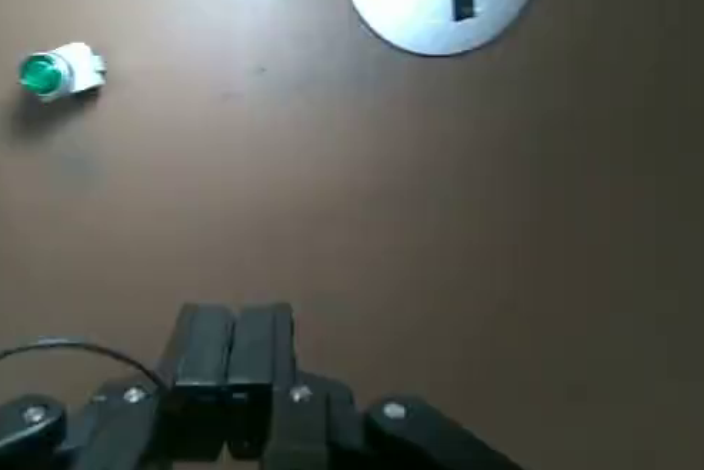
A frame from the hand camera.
* **the green button est. width:** 30 mm
* **nearer to lens (the switch / the green button):** the green button
* **direct distance the green button near [46, 73]–the switch near [466, 5]:** 280 mm
